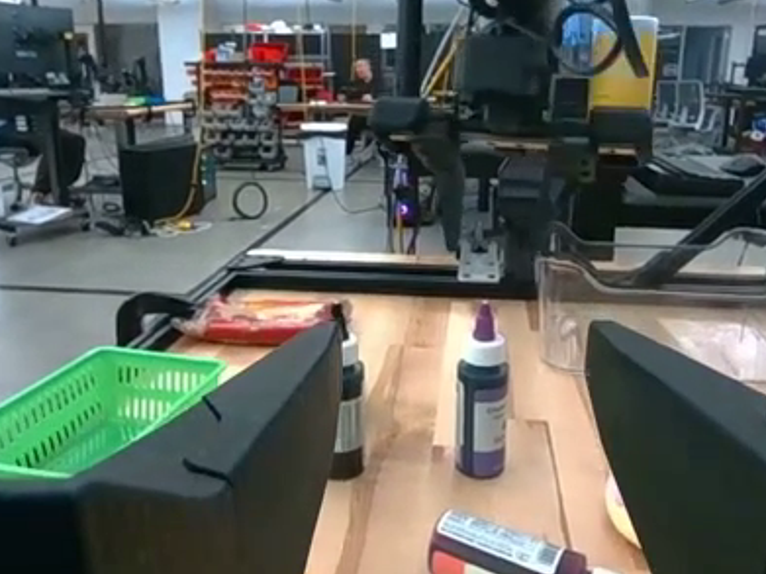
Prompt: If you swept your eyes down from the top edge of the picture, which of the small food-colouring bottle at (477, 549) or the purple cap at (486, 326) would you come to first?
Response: the purple cap

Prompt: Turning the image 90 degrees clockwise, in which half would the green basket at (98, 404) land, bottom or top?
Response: top

